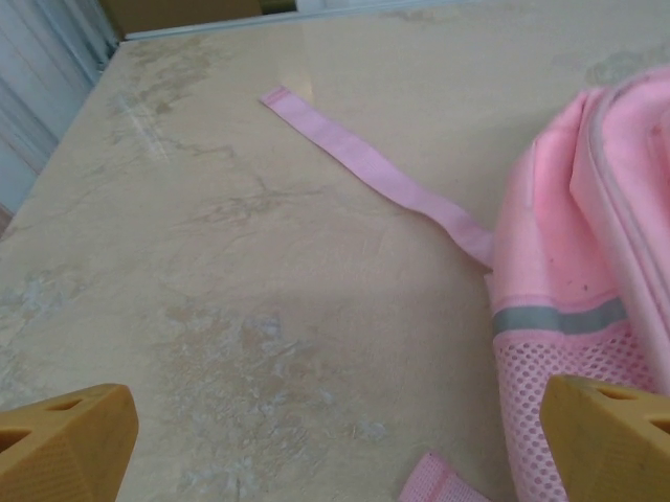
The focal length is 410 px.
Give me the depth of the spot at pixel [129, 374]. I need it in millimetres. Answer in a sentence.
I'd say 225 mm.

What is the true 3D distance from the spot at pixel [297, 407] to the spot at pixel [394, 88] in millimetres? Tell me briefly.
~264 mm

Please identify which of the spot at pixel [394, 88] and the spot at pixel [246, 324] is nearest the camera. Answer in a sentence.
The spot at pixel [246, 324] is closer.

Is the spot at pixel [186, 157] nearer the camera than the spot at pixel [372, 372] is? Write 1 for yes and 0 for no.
0

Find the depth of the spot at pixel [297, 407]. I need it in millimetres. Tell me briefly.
Maybe 203 mm.

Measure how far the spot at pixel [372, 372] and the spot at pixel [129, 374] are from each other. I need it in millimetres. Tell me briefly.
Just about 135 mm.

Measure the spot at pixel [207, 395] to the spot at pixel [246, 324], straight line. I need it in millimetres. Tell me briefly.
About 43 mm apart.

